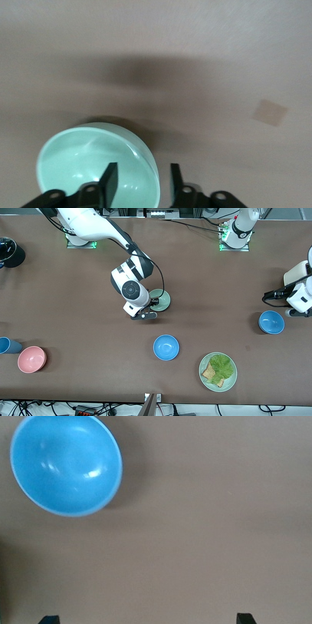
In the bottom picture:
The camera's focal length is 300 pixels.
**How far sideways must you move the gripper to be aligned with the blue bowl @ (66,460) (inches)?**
5.1 inches left

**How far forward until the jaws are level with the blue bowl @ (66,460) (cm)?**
25.0 centimeters

